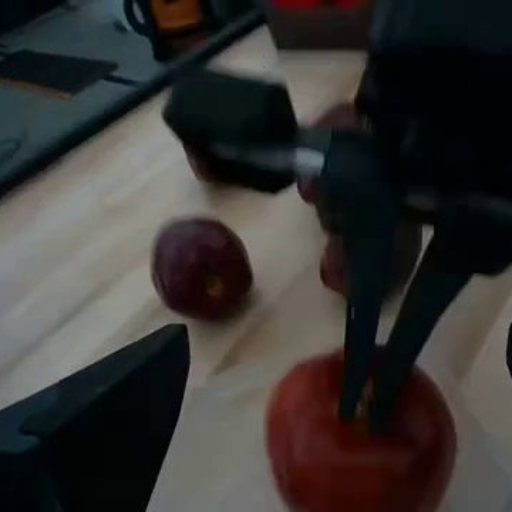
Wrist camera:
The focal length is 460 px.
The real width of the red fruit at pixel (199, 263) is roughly 6.9 centimetres.
